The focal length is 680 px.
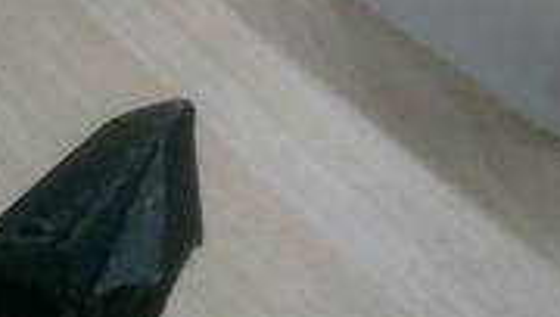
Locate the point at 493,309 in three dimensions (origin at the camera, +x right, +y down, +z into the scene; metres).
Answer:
(0.061, 0.043, 0.190)

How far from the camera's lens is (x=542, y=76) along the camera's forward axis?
189mm

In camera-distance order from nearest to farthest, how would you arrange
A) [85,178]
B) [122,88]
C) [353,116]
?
1. [85,178]
2. [353,116]
3. [122,88]

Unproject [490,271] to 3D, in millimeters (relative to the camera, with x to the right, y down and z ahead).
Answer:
(62, 34, 196)

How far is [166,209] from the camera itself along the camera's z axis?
92mm

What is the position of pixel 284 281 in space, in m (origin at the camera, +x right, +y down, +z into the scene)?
(0.002, 0.036, 0.207)

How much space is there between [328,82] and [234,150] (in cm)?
4.1

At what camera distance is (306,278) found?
8.12 inches

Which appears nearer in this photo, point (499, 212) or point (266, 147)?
point (499, 212)

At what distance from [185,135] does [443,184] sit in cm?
13.2

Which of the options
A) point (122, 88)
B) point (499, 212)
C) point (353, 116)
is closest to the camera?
point (499, 212)

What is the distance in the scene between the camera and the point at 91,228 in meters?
0.07

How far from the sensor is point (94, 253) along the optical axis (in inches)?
2.92

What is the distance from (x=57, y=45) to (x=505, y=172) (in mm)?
173

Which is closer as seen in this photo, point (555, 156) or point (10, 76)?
point (555, 156)

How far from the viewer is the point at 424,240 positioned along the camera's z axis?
0.20m

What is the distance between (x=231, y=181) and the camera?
0.744 feet

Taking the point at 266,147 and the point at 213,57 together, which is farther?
the point at 213,57

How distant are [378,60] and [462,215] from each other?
0.221 feet

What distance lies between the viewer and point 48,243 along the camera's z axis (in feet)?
0.22

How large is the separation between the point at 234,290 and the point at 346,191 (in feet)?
0.15

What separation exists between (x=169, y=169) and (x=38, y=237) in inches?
1.01

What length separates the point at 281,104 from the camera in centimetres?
23.9
